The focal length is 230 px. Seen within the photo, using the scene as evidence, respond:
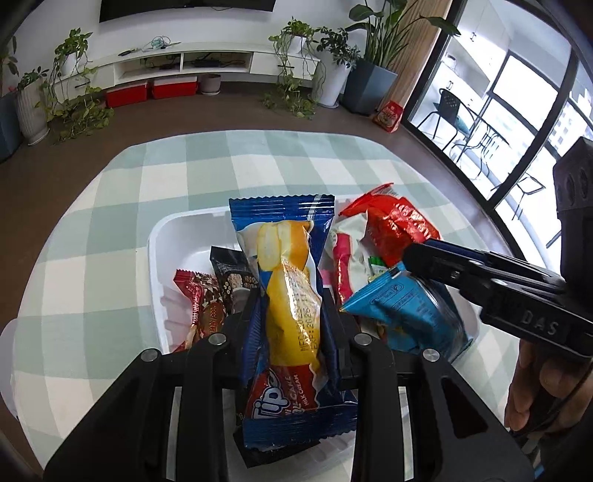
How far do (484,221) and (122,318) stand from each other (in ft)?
8.56

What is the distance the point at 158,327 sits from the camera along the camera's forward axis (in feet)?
0.38

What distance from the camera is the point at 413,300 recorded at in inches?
5.00

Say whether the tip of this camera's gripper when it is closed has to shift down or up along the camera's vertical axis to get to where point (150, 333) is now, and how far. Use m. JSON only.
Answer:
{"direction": "down", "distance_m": 0.037}

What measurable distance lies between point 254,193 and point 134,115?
5.594 feet

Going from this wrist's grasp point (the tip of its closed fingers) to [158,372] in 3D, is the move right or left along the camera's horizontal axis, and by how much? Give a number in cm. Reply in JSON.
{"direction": "left", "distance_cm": 4.3}

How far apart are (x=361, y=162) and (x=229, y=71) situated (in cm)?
172.9

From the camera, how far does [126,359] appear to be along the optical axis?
0.389ft

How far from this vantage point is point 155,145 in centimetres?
25.5

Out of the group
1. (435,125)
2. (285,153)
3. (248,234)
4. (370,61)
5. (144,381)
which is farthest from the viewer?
(435,125)

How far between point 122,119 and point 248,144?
63.82 inches

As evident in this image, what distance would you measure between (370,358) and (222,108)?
71.63 inches

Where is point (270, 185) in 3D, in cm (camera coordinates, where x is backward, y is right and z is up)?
(-26.4, -2.3, 6.1)

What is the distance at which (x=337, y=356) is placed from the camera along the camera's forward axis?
70 millimetres

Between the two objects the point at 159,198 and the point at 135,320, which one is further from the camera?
the point at 159,198

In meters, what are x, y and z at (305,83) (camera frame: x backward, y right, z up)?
(-1.893, 0.159, 1.522)

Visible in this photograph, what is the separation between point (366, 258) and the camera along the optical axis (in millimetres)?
198

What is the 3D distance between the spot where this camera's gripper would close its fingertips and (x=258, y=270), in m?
0.03

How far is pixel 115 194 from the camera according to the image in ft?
0.65

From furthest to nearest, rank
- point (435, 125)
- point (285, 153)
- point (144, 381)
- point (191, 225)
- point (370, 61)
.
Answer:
1. point (435, 125)
2. point (370, 61)
3. point (285, 153)
4. point (191, 225)
5. point (144, 381)

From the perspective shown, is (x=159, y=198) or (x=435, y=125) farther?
(x=435, y=125)

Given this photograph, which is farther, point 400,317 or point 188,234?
point 188,234

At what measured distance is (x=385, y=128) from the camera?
6.638 feet

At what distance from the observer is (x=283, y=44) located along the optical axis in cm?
135.5

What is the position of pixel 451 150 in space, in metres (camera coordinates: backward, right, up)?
(-2.273, 2.111, 1.136)

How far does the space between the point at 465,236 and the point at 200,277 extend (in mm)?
418

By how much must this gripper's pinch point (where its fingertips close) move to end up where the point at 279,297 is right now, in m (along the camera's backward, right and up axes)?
(0.033, -0.004, 0.009)
